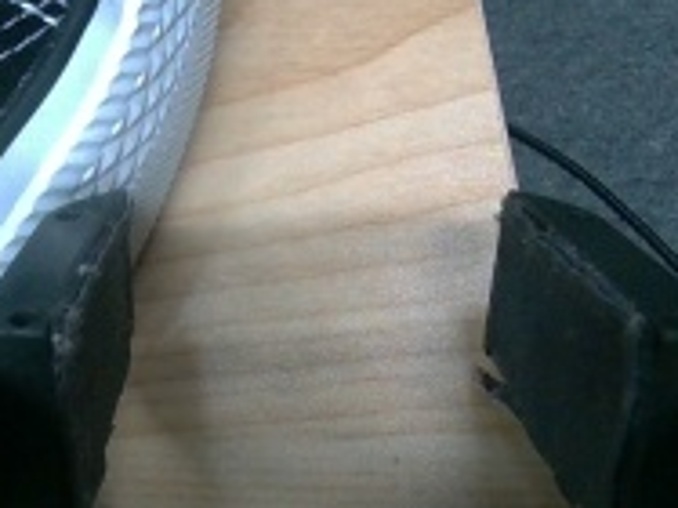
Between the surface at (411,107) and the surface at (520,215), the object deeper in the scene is the surface at (411,107).
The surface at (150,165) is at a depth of 12 cm.
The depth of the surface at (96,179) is 11 cm.
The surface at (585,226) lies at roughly 9 cm from the camera.
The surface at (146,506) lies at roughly 11 cm from the camera.
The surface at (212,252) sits 13 cm from the camera.
